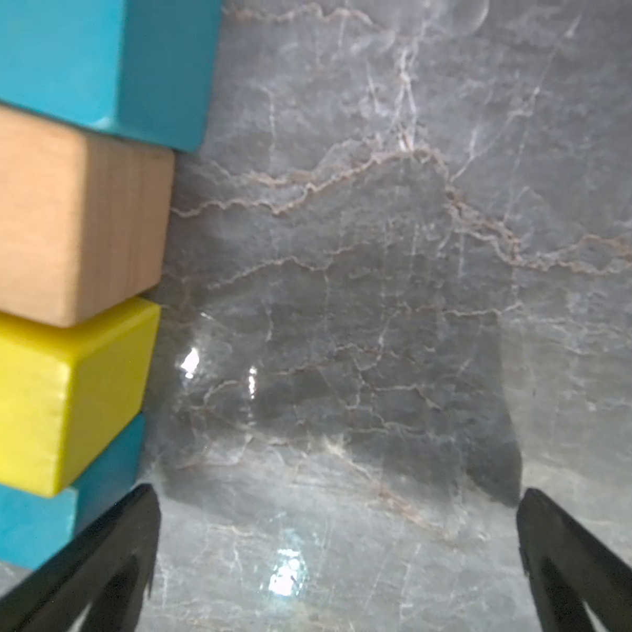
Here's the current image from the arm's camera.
Q1. Once the photo is flipped left to right, which side of the frame holds the teal triangle, left or right?
A. right B. left
A1. A.

Q2. If the camera had to face the teal triangle squarely, which way would it rotate, left or right?
A. right B. left
A2. B.

